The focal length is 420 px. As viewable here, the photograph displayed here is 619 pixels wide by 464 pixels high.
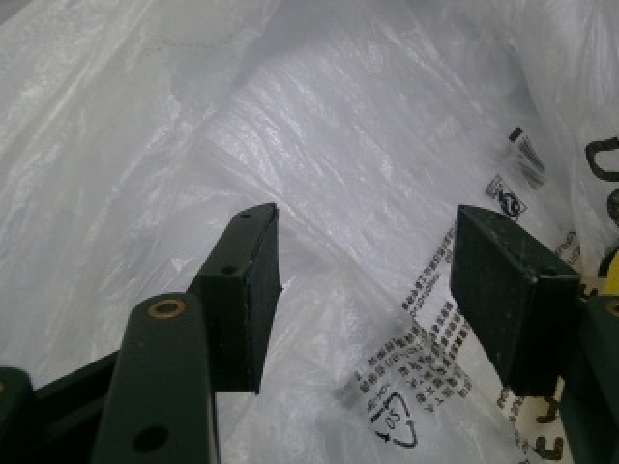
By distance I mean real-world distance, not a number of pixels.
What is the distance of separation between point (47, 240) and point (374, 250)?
0.105m

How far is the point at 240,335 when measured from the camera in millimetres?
78

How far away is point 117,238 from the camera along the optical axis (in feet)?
0.411

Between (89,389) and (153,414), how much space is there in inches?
0.93

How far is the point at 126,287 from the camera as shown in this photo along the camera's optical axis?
12.2cm

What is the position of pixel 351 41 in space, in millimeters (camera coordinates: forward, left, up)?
(190, -19, 87)

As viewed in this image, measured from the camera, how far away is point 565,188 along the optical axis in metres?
0.213

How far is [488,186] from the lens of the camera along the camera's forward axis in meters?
0.193

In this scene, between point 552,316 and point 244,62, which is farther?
point 244,62

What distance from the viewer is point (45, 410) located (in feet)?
0.212

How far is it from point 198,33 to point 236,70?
1.9 centimetres

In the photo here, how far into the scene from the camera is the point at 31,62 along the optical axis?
131mm

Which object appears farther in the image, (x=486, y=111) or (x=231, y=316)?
(x=486, y=111)

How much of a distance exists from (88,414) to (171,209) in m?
0.078

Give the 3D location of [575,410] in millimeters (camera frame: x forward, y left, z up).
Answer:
(70, -46, -31)

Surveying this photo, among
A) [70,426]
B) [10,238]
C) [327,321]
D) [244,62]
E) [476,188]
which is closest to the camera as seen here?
[70,426]

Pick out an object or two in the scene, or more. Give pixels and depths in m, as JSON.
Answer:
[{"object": "printed plastic bag", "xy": [206, 124], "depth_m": 0.148}]

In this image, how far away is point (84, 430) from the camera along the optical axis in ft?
0.211
